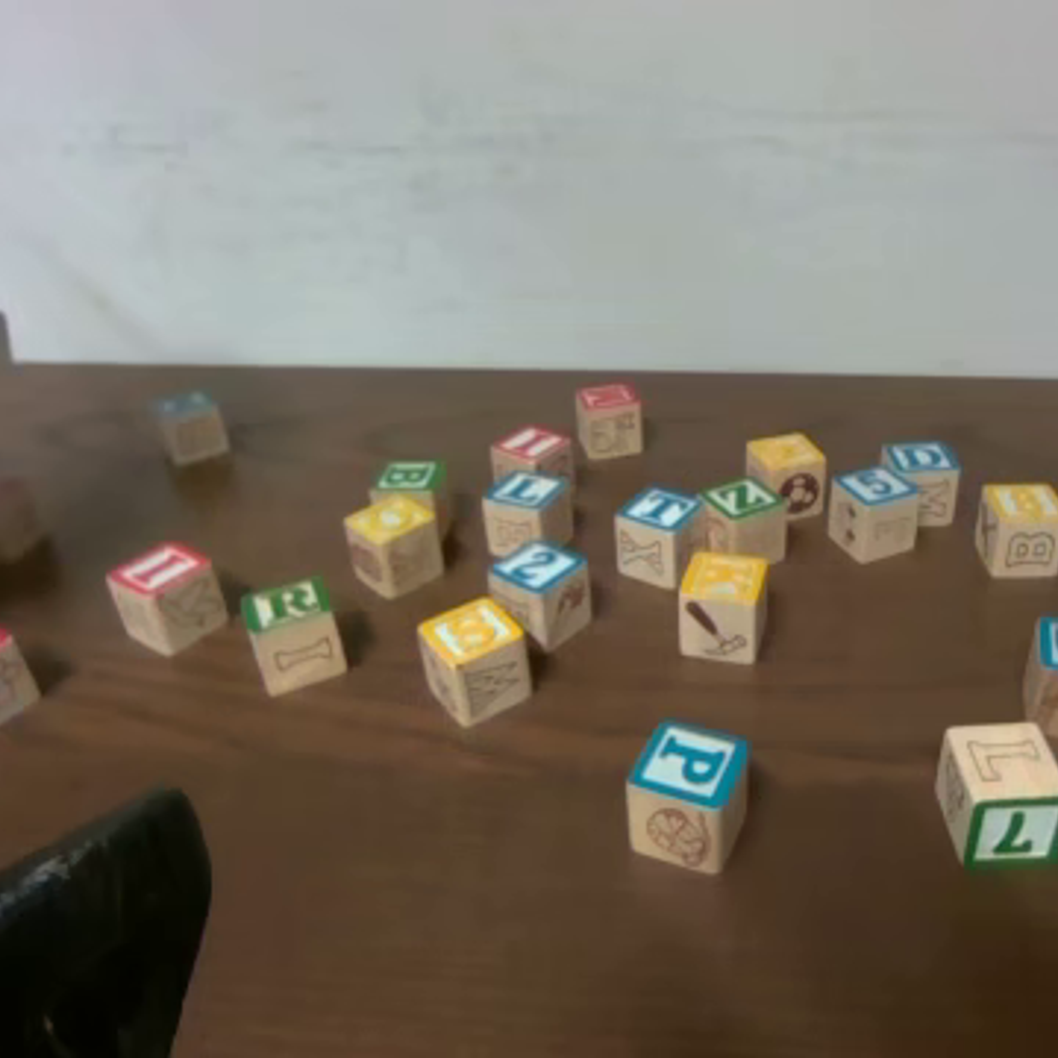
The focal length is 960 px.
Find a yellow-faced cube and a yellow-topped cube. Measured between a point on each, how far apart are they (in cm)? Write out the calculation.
Yellow-faced cube: at (477, 659), depth ≈ 33.7 cm
Yellow-topped cube: at (724, 586), depth ≈ 36.8 cm
Offset in the image plane ≈ 9.2 cm
Depth offset = 36.8 - 33.7 = 3.1 cm
Total distance = sqrt(offset in the image plane^2 + depth offset^2) = sqrt(9.2^2 + 3.1^2) = 9.7 cm
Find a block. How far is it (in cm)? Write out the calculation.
Pixel: (686, 792)
Edges: (667, 862), (707, 729)
Span in pixels = sqrt((707 - 667)^2 + (862 - 729)^2) = 139 px
Actual span ≈ 4.2 cm
Depth = focal length * actual span / span in pixels = 960 * 4.2 / 139 = 29.0 cm
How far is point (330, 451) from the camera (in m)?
0.54
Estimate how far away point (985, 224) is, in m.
0.56
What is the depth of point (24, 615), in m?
0.42
